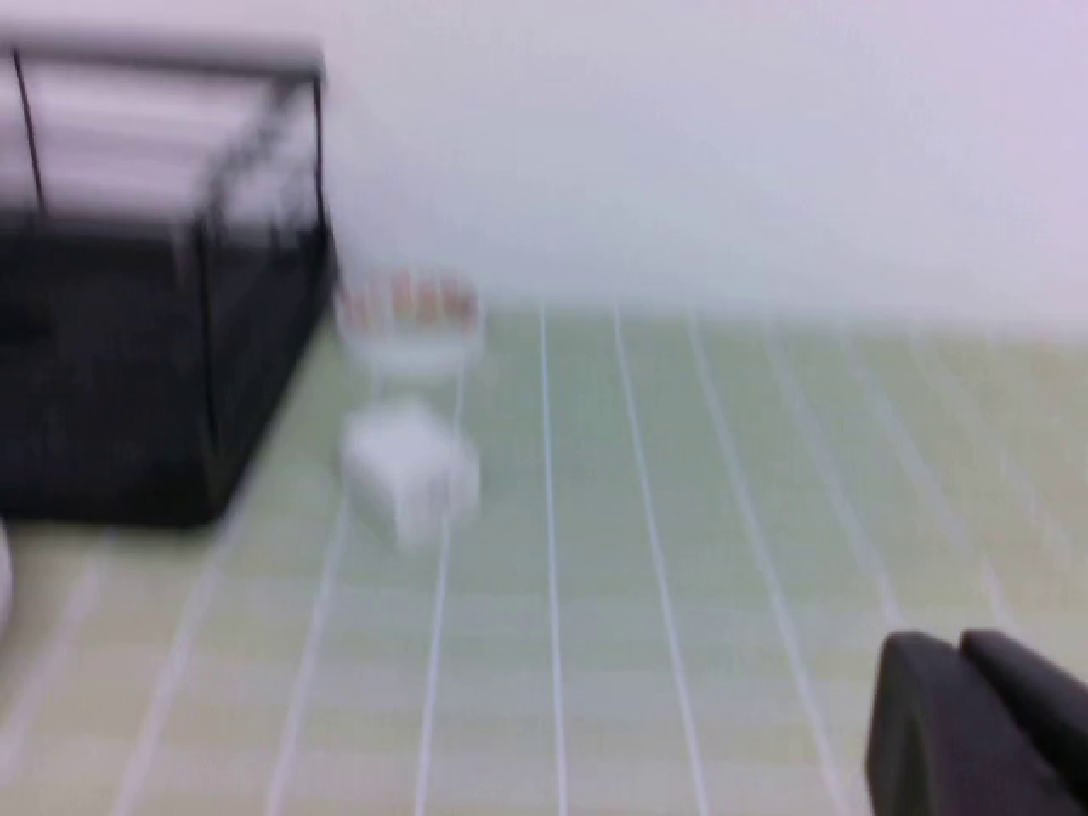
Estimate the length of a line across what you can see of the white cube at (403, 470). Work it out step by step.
True span ~ 5.3 cm
Edge pixels: (368, 503), (450, 427)
Span in pixels = sqrt((450 - 368)**2 + (503 - 427)**2) = 112 px
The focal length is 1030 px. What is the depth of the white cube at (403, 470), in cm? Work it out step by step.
Distance = focal length * true span / span in pixels = 1030 * 5.3 / 112 = 48.7 cm
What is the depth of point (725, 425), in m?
0.58
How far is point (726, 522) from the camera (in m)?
0.50
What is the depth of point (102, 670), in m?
0.39
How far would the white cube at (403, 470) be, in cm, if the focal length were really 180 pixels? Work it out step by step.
Distance = focal length * true span / span in pixels = 180 * 5.3 / 112 = 8.5 cm
